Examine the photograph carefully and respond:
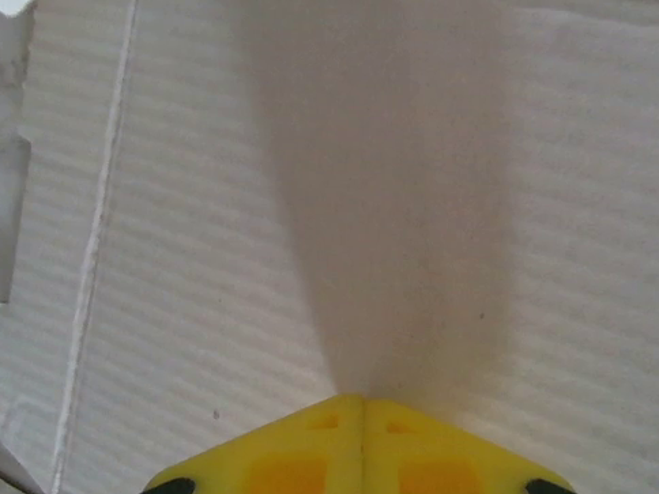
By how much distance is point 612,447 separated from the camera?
8.1 centimetres

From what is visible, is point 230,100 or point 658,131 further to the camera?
point 230,100

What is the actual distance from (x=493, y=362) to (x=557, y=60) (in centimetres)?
4.9

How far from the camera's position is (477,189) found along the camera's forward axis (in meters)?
0.085

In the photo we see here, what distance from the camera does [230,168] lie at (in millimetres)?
104

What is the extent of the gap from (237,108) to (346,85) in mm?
22

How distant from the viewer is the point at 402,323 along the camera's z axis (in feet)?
0.304

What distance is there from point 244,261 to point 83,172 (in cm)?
4.5

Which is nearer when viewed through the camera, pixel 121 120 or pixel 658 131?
pixel 658 131

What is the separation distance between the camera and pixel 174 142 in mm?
108

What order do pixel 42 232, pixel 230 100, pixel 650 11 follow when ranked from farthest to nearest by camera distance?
1. pixel 42 232
2. pixel 230 100
3. pixel 650 11

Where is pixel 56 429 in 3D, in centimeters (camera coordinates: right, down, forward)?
(-6.4, 4.3, 13.1)

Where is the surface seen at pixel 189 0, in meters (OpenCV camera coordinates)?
(-0.027, -0.048, 0.103)

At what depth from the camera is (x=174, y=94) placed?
10.7 cm

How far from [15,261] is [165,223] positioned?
46 mm

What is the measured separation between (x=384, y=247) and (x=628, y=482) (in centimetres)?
5.2

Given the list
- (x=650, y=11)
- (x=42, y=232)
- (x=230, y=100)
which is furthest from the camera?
(x=42, y=232)

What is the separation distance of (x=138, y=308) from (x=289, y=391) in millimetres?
38

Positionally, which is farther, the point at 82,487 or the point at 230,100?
the point at 82,487

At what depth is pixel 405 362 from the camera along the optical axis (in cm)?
9.3

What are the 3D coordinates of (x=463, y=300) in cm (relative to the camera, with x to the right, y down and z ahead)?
(2.2, 0.9, 8.8)

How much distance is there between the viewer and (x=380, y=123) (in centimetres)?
9.0

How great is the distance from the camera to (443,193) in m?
0.087
